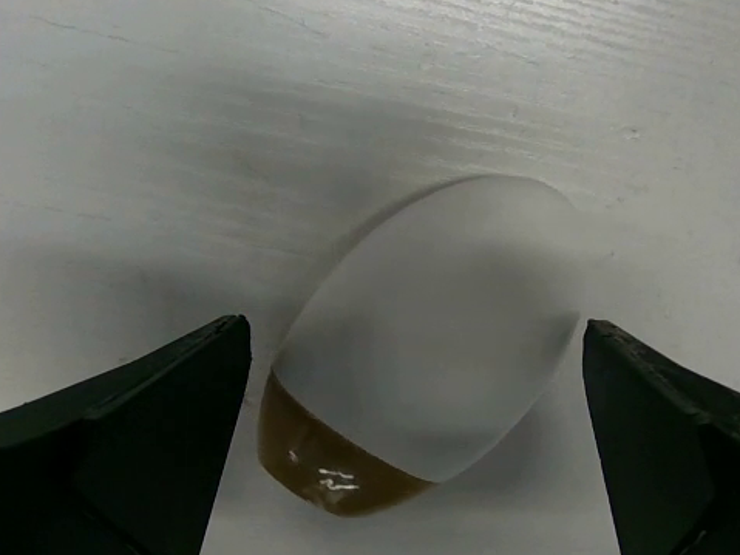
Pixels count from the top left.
the small bottle how wide
Measure in millimetres. No need to be exact. -> 67
From the image, estimate how long the small bottle really is. Measure in millimetres. No need to be exact. -> 103
What is the depth value of the small bottle in millimetres? No need to be exact. -> 160
